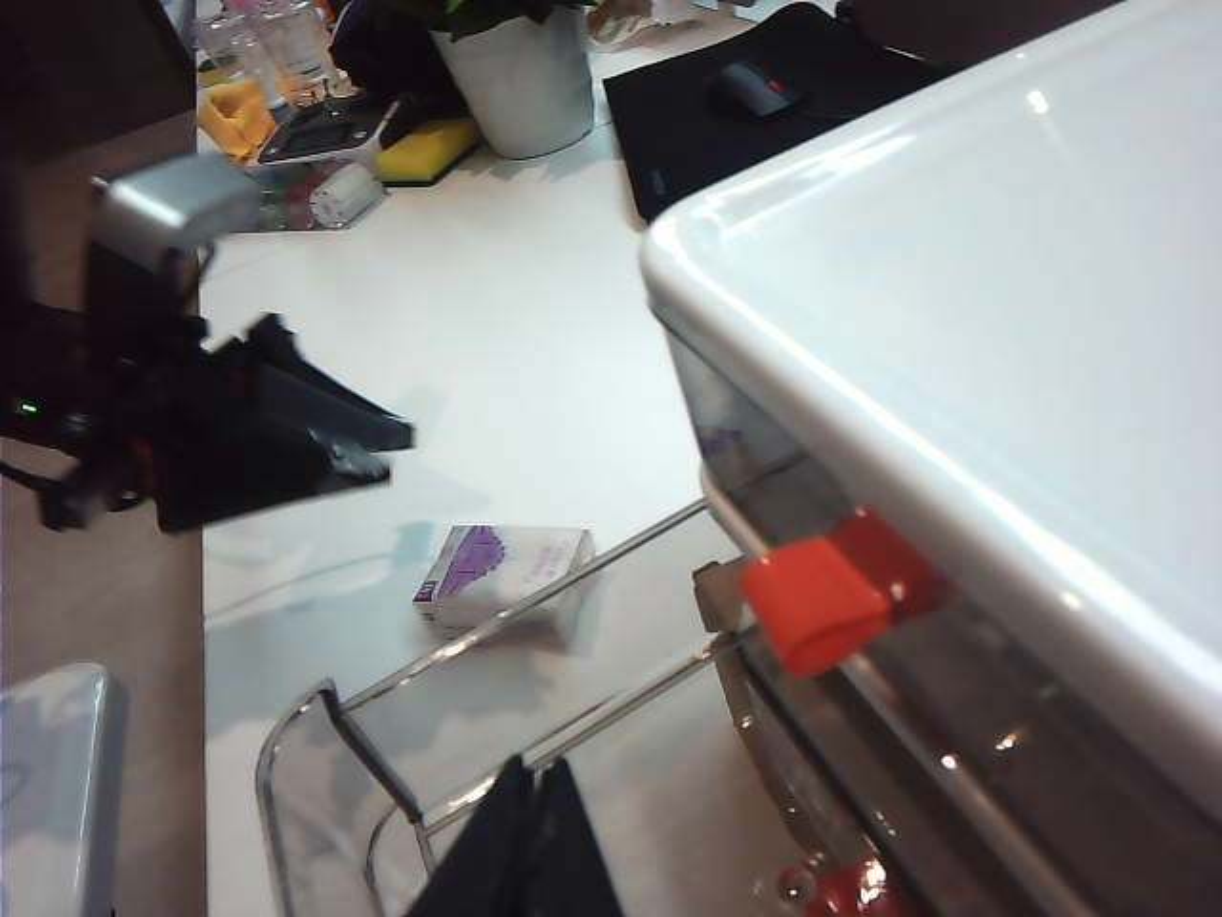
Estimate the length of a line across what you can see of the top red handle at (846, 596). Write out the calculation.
Actual size ≈ 1.6 cm
Edge pixels: (811, 538), (872, 639)
Size in pixels = √((872 - 811)² + (639 - 538)²) = 118 px
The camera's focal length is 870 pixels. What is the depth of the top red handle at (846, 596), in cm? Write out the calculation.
Distance from the camera = focal length × actual size / size in pixels = 870 × 1.6 / 118 = 11.8 cm
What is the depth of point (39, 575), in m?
1.832
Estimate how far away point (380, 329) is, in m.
0.687
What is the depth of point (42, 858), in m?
0.394
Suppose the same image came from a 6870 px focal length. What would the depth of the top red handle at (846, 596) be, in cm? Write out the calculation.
Distance from the camera = focal length × actual size / size in pixels = 6870 × 1.6 / 118 = 93.2 cm
